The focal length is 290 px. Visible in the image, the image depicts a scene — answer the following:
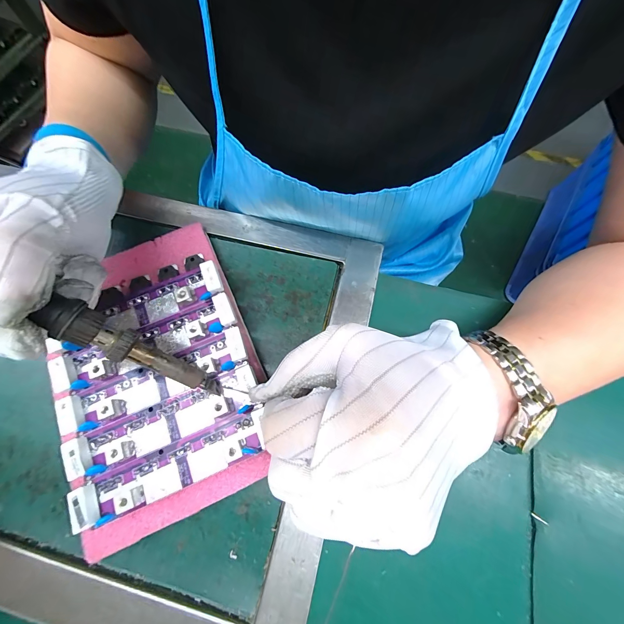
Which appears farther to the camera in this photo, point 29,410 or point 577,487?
point 29,410

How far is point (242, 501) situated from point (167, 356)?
11.0cm

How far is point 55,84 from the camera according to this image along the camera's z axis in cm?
25.0

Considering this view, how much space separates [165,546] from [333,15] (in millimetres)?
316

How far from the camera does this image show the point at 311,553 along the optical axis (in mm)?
177

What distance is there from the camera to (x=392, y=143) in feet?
0.580

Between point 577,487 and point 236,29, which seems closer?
point 236,29

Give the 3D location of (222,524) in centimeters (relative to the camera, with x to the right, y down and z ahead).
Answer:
(-5.9, 14.0, 18.9)

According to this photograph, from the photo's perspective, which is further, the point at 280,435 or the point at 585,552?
the point at 585,552

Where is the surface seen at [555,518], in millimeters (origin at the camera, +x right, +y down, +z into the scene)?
(151, 128, 179)

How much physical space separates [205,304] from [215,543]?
0.158 m

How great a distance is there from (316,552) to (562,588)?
144mm

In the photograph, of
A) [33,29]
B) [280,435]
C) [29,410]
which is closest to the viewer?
[280,435]

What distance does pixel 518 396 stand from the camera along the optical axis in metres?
0.138

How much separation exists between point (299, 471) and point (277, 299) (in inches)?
5.66

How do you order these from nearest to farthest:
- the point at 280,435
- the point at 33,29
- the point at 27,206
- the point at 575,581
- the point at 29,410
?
1. the point at 280,435
2. the point at 27,206
3. the point at 575,581
4. the point at 29,410
5. the point at 33,29

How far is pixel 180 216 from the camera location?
0.256 metres

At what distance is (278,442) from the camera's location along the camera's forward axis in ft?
0.369

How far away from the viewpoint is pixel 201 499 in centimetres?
18.3

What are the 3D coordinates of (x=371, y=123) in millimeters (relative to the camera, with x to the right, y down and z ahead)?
(35, -112, 171)

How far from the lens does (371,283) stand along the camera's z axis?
23.0cm

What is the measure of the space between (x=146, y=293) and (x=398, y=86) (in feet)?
0.687

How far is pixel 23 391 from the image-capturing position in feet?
0.716
